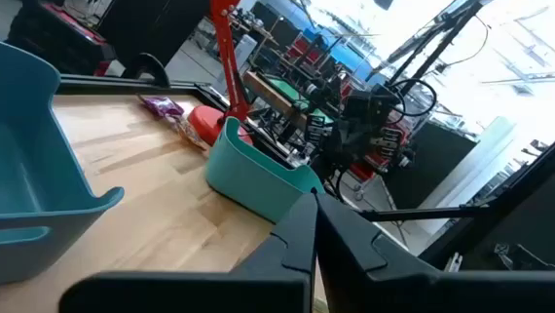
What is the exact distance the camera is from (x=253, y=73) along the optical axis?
192.1 cm

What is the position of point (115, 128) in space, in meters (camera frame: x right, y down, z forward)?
(-0.227, -0.040, 0.449)

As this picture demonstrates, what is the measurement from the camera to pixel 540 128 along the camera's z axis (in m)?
3.962

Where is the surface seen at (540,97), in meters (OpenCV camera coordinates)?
(3.503, -0.776, 4.012)

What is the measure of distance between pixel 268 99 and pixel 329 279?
1.831m

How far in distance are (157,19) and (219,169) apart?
2932mm

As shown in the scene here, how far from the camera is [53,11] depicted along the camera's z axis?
1984mm

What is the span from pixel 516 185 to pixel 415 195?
4695 mm

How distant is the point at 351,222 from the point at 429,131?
5.510 m

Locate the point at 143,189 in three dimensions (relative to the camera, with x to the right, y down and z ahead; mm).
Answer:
(-160, 40, 383)

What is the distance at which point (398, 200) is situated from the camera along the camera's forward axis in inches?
203.43

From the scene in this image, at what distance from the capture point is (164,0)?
288.0 centimetres

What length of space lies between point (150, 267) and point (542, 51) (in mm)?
5294

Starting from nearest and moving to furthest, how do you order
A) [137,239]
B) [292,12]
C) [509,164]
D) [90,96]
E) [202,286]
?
1. [202,286]
2. [137,239]
3. [90,96]
4. [509,164]
5. [292,12]

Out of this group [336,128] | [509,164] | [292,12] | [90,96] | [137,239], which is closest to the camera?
[137,239]

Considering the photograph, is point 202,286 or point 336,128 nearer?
point 202,286

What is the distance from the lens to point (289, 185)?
1.552 ft

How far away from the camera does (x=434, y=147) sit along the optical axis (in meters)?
4.892

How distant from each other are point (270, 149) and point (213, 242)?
1.375ft

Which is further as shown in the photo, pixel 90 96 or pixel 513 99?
pixel 513 99

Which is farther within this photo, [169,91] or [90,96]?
[169,91]

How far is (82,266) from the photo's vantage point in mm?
259

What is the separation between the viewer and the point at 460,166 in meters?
4.578
